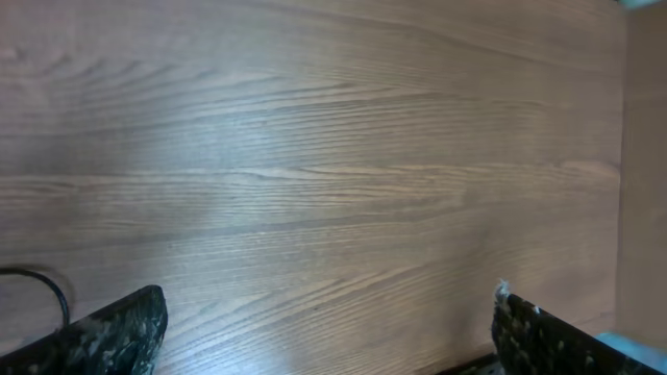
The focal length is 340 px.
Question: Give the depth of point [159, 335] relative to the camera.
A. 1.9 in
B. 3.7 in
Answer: B

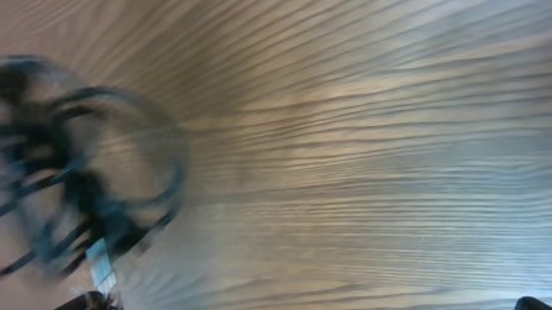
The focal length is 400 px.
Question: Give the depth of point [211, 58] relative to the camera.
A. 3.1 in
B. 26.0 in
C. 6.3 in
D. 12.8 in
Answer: D

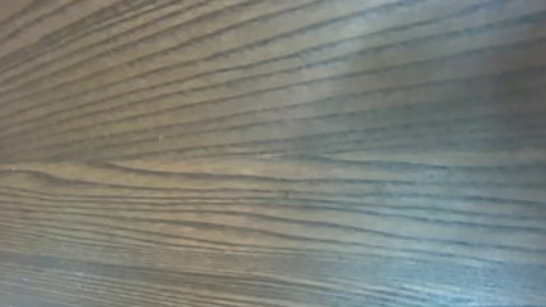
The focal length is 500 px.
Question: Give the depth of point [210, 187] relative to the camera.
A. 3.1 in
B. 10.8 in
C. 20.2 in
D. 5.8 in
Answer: B

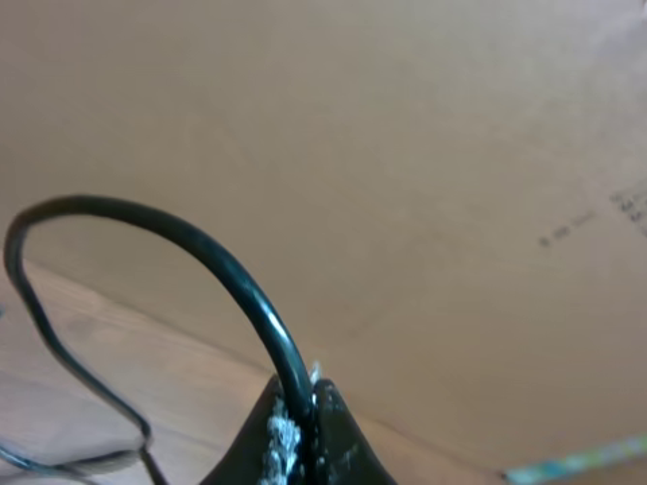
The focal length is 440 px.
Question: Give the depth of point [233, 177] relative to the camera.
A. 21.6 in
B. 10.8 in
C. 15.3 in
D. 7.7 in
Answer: A

